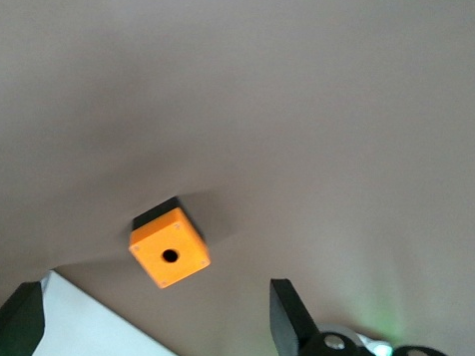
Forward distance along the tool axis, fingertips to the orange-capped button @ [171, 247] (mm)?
Roughly 296 millimetres.
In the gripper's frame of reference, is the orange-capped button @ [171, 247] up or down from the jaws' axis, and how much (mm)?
98 millimetres down.
